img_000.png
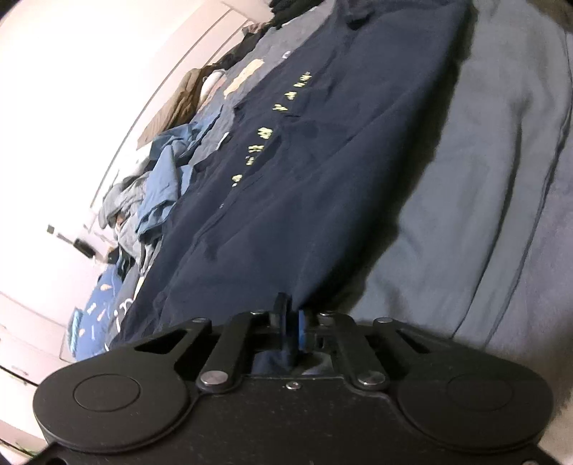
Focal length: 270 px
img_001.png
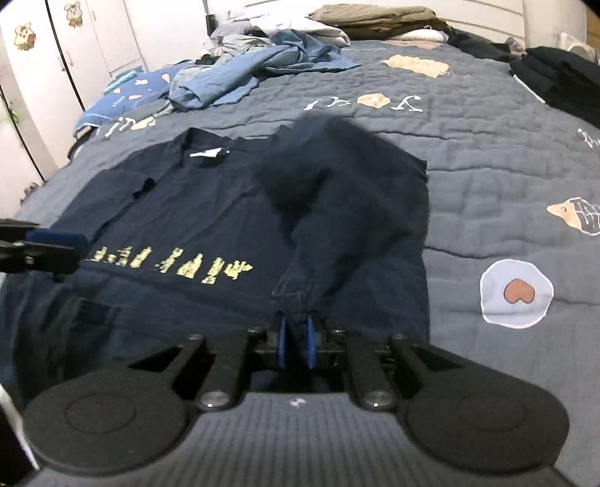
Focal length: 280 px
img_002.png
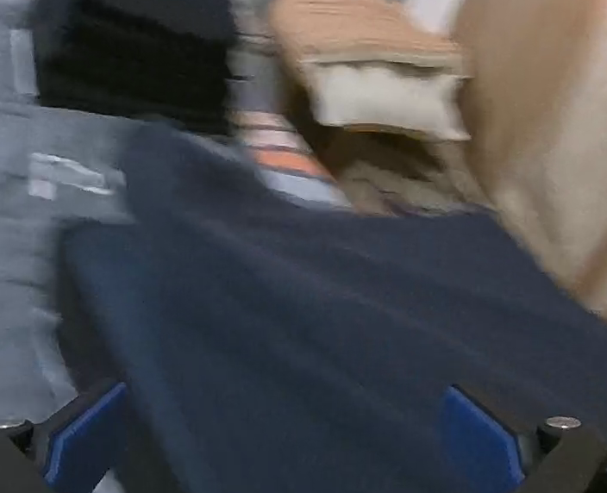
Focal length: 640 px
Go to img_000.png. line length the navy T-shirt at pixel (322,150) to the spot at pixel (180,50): 1799 mm
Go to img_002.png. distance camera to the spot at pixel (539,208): 1250 mm
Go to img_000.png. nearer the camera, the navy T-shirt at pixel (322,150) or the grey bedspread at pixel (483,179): the grey bedspread
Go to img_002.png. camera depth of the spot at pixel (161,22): 667 mm
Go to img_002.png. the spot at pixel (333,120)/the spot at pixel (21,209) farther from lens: the spot at pixel (333,120)
